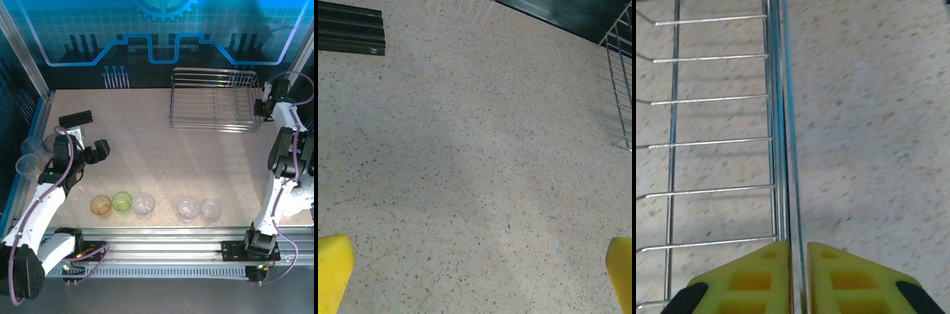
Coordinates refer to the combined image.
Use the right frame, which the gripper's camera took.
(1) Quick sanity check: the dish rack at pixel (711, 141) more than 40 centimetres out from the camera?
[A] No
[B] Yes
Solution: A
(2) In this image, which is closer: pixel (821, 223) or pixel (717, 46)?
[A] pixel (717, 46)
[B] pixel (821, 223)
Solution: B
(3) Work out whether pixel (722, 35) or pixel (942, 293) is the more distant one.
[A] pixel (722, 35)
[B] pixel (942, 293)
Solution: A
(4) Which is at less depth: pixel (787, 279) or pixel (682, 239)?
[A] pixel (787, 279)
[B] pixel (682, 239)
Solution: A
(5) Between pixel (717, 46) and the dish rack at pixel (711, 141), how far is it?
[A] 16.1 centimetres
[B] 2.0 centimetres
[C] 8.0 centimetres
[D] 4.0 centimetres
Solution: C
